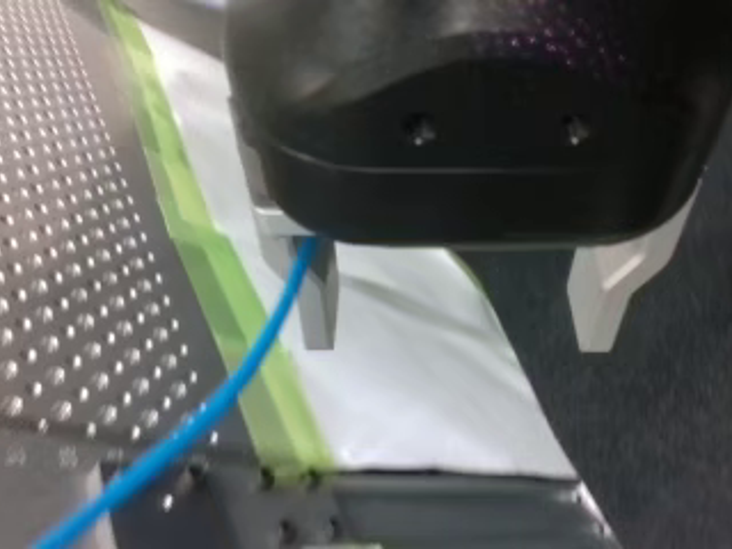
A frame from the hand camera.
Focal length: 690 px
> What is the distance between the camera and the surface at x=213, y=69? Tell me briefly.
Looks like 84.0cm.
> At what distance from the camera does the surface at x=378, y=282 appear? Tell me briefly.
Roughly 62.3cm from the viewpoint.
> From the camera's point of view, which is nearer: the surface at x=255, y=502 or the surface at x=188, y=364? Answer in a sentence.
The closer one is the surface at x=255, y=502.
